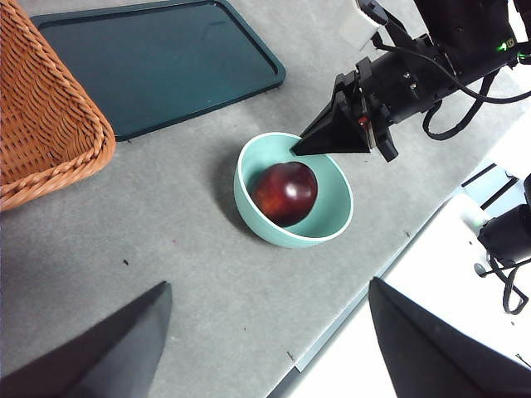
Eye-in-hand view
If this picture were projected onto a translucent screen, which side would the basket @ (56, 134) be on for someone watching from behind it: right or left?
right

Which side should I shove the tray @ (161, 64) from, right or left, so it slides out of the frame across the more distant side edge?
left

